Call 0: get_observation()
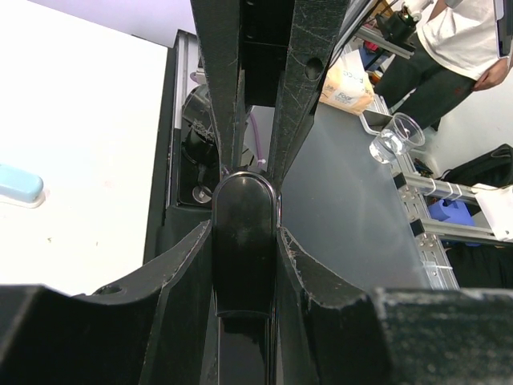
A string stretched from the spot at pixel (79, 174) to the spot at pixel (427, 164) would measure 99.5 inches.
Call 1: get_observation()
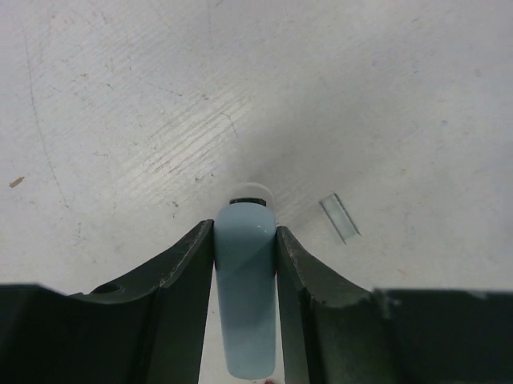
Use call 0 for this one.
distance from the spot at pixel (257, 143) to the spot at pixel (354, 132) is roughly 11.6 inches
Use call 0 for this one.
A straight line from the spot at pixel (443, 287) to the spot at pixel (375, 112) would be 17.7 inches long.
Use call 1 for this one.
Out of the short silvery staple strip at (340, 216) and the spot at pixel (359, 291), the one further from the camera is the short silvery staple strip at (340, 216).
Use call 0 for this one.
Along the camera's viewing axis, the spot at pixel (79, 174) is 16.5 inches out.
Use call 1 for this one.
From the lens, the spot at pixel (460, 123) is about 8.6 inches away.
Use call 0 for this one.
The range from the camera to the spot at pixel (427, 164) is 94.4 inches.
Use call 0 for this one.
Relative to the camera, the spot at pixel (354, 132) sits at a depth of 30.0 inches.
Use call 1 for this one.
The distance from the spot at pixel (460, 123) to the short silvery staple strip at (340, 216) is 4.2 inches.
